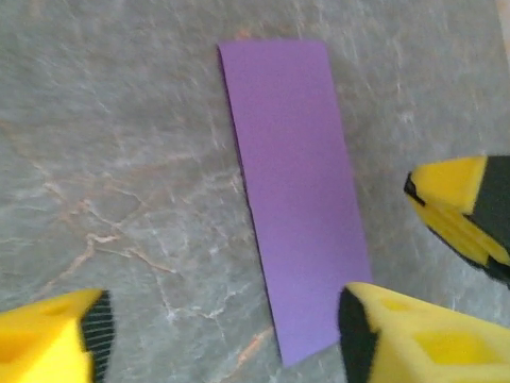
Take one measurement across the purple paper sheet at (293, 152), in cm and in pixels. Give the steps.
Actual size ≈ 20.0 cm
Opposite edges: (270, 40), (332, 342)
Size in pixels = √((332 - 270)² + (342 - 40)²) = 308 px
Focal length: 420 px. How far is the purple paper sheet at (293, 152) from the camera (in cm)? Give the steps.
Distance = focal length · actual size / size in pixels = 420 · 20.0 / 308 = 27.3 cm
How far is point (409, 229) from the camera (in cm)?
35.2
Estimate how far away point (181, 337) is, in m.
0.198
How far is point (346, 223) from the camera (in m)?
0.297
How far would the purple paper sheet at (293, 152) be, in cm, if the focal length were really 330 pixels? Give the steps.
Distance = focal length · actual size / size in pixels = 330 · 20.0 / 308 = 21.4 cm
